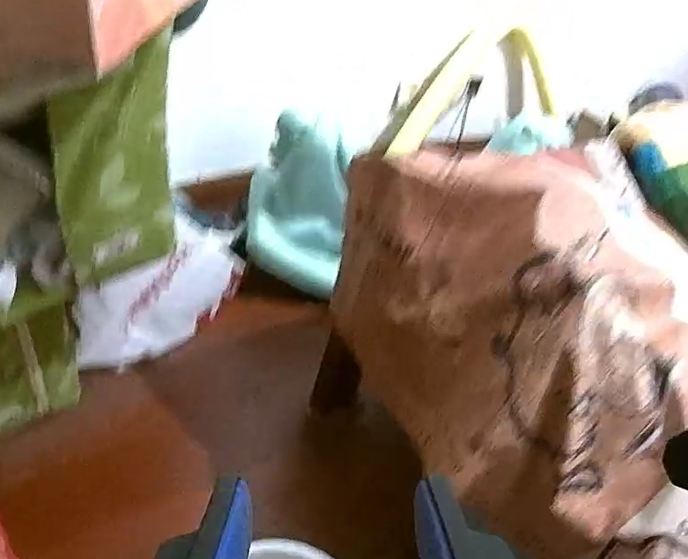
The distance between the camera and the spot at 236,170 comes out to 120.6 centimetres.
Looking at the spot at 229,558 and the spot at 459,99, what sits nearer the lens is the spot at 229,558.
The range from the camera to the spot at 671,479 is 13.8 centimetres.
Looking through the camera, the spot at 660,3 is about 163.9 centimetres away.
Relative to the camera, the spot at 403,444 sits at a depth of 88.9 centimetres.
